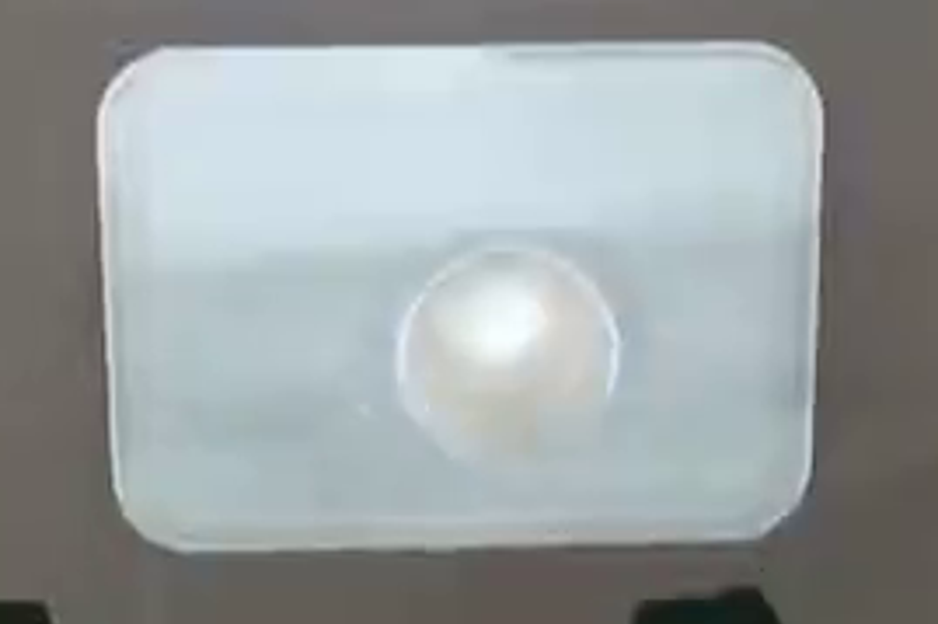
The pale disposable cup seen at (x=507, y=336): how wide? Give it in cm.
9.4cm

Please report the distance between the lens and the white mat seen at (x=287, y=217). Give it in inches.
22.7in

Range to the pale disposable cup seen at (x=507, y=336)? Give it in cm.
58.6cm

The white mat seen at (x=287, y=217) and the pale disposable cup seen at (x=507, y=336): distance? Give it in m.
0.108m

